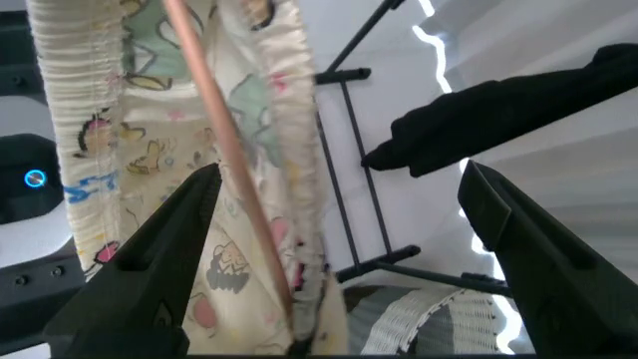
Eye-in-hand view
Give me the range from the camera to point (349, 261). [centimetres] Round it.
That's 117 centimetres.
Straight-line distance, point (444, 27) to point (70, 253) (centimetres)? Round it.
Roughly 151 centimetres.
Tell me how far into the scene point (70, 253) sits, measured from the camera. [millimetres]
Around 277 millimetres.
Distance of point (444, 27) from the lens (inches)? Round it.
The depth is 54 inches.
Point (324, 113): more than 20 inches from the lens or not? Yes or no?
Yes
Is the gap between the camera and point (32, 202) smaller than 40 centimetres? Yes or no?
Yes
